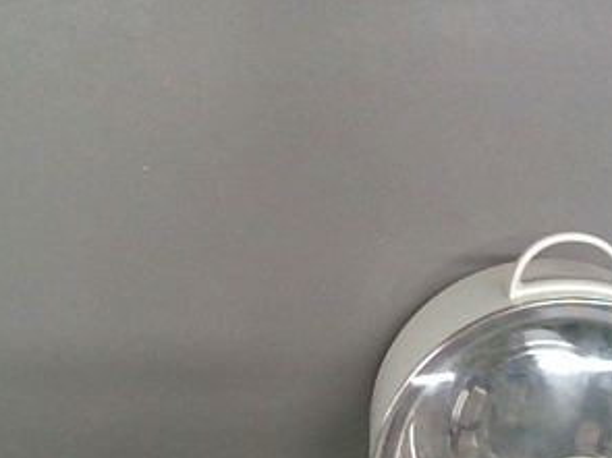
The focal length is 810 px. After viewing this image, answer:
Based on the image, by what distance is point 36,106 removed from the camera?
60.5 cm

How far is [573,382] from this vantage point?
1.864ft

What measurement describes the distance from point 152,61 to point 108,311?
189mm

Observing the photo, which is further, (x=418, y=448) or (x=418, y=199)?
(x=418, y=199)

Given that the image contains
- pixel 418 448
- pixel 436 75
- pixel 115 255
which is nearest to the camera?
pixel 418 448

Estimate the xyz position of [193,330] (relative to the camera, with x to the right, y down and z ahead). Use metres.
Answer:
(-0.083, 0.077, 0.615)

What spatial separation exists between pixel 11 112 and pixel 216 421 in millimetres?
274

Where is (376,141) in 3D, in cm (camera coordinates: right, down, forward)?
(5.2, -6.2, 58.2)

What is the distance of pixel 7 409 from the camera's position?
639mm

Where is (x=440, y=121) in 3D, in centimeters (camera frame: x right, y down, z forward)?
(9.7, -7.7, 57.5)

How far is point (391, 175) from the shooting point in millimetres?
584

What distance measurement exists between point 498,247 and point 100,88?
31.1cm

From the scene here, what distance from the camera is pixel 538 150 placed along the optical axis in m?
0.570

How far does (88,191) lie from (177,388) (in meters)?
0.162

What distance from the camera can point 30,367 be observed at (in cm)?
63.2

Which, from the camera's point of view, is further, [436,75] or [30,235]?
[30,235]

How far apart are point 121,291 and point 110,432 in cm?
11.3

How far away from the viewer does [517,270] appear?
1.524 feet

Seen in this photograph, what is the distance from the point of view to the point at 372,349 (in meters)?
0.602

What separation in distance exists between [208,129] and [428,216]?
0.171 metres

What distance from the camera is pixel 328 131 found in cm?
58.5

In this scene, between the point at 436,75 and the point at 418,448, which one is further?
the point at 436,75

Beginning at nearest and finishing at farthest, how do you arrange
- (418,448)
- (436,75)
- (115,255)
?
(418,448) → (436,75) → (115,255)
